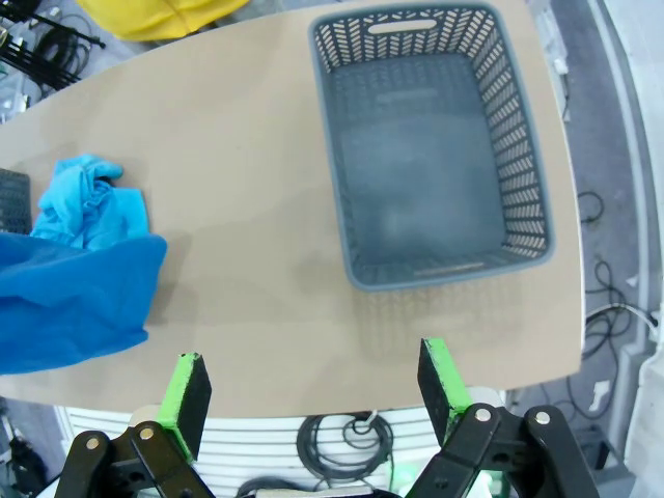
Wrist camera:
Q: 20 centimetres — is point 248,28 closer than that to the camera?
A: no
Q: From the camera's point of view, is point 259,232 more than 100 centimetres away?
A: no
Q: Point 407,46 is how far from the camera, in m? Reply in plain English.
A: Along the camera's viewing axis, point 407,46 is 0.436 metres out.
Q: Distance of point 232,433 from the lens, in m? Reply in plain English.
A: The camera sees point 232,433 at a depth of 0.680 metres.
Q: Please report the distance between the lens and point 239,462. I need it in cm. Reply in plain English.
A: The camera sees point 239,462 at a depth of 68.4 centimetres.
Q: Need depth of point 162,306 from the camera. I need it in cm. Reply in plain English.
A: Point 162,306 appears at a camera distance of 52.2 centimetres.
